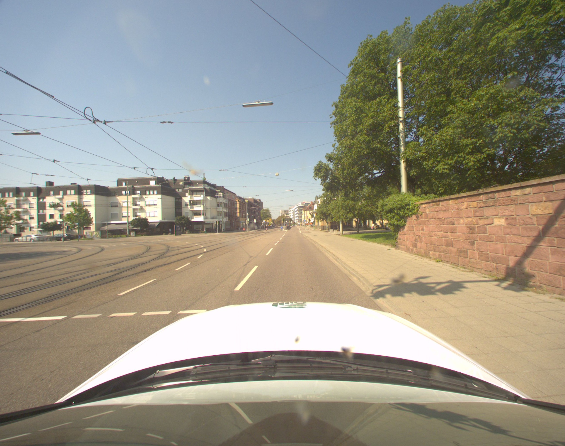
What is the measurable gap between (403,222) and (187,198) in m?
59.9

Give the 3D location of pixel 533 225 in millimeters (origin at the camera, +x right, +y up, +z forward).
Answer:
(4873, -63, 4178)

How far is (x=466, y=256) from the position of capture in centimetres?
582

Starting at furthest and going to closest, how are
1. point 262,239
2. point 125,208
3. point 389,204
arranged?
point 125,208, point 262,239, point 389,204

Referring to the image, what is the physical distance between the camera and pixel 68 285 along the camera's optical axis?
6285mm

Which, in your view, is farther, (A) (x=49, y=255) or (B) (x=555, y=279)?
(A) (x=49, y=255)

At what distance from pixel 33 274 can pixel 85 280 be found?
3355mm

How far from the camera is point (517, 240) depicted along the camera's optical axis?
4.47 metres

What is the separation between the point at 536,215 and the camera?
4.09 metres

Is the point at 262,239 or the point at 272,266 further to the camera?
the point at 262,239

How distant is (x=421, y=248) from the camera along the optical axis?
312 inches

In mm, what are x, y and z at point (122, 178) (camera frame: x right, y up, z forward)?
(-43921, 11301, 56518)

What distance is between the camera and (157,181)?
56.4m

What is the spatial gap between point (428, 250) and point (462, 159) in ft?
13.0

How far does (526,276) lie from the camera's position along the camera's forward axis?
14.1 feet

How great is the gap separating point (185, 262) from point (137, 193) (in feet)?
180

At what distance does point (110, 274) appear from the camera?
24.8ft

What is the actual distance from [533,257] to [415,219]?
406 cm

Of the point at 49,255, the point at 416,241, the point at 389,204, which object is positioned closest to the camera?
the point at 416,241

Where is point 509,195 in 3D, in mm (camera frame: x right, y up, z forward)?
(4847, 562, 4583)

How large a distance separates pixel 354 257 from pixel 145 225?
176ft

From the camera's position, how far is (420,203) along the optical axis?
7788 mm

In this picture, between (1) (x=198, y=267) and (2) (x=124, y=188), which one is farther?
(2) (x=124, y=188)
